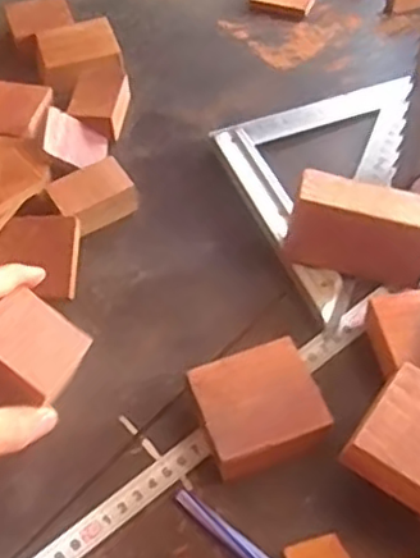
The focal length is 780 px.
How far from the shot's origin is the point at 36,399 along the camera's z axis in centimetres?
41.9

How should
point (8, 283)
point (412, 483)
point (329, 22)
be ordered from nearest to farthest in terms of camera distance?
point (412, 483) → point (8, 283) → point (329, 22)

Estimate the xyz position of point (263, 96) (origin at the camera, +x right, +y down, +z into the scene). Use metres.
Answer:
(0.043, -0.149, 0.622)

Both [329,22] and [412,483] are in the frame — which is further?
[329,22]

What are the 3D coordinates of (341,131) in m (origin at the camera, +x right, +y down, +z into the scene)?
(0.100, -0.114, 0.594)

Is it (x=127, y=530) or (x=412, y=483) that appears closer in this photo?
(x=412, y=483)

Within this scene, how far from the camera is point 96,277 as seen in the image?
0.525 metres

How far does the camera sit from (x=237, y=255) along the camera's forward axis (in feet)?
1.722

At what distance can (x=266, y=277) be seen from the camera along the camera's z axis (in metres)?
0.516

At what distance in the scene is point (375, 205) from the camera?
46.9 centimetres

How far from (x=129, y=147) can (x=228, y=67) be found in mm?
122

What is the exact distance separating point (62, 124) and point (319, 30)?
256mm

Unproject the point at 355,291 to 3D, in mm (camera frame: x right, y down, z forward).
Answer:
(90, 6, 502)

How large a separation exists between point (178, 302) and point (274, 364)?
0.092 meters

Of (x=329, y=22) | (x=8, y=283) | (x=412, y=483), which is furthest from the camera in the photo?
(x=329, y=22)

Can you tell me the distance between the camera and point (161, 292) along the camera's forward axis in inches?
20.40

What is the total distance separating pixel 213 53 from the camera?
65.8 cm

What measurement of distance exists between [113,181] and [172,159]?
0.067 metres

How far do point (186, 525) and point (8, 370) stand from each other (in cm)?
12.3

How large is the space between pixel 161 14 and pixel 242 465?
1.423ft

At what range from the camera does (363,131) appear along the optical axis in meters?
0.594

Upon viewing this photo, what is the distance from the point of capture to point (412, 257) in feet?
1.571
